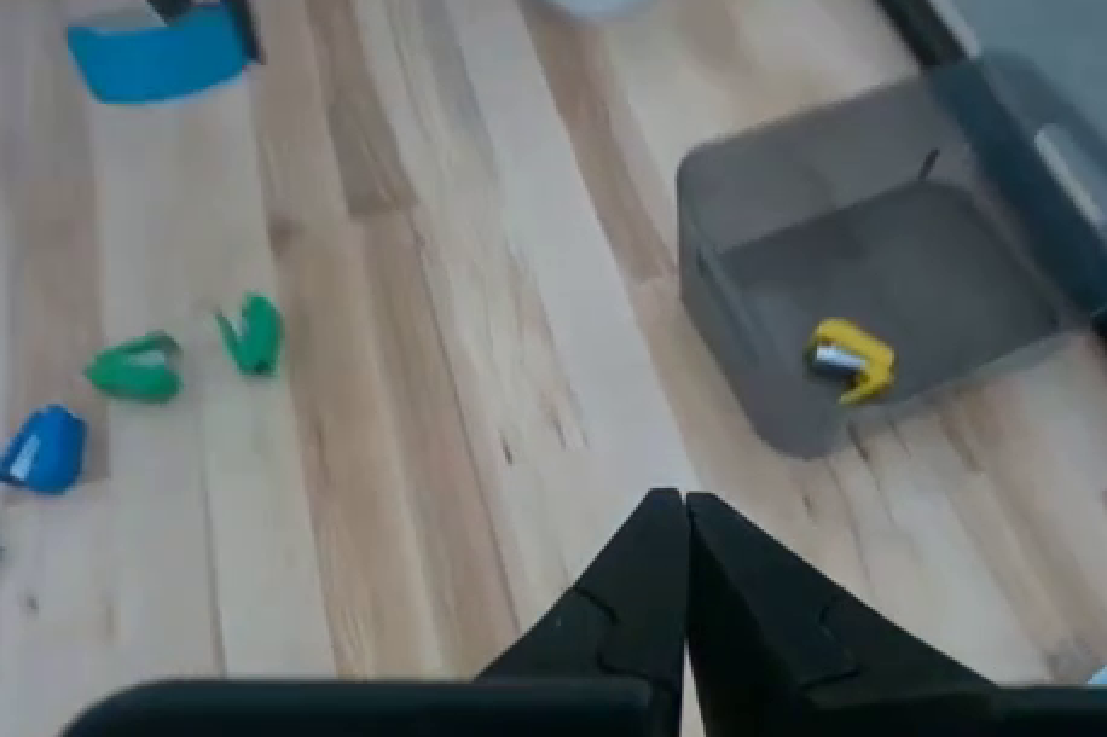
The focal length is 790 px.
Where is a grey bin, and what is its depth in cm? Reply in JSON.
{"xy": [929, 211], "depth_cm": 44.0}
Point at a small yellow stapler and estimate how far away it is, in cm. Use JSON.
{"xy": [847, 351], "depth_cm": 38.0}
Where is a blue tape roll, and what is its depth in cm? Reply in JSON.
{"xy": [160, 61], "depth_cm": 28.8}
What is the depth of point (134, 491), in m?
0.362
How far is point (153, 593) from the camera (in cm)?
34.2
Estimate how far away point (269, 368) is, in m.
0.387
